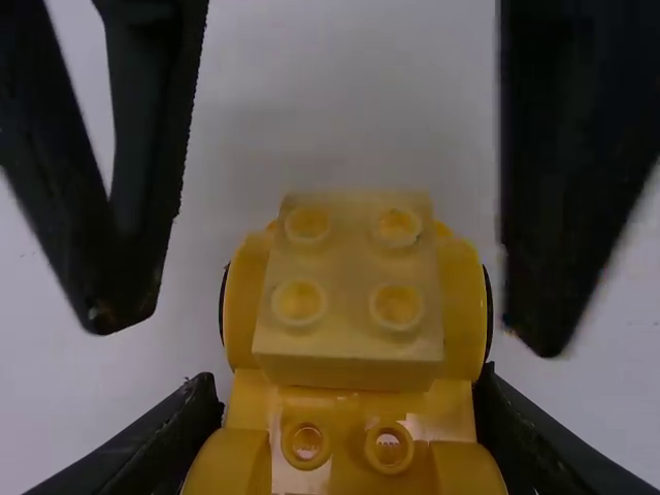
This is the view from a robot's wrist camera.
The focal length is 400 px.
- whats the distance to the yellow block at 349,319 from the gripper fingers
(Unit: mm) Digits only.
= 29
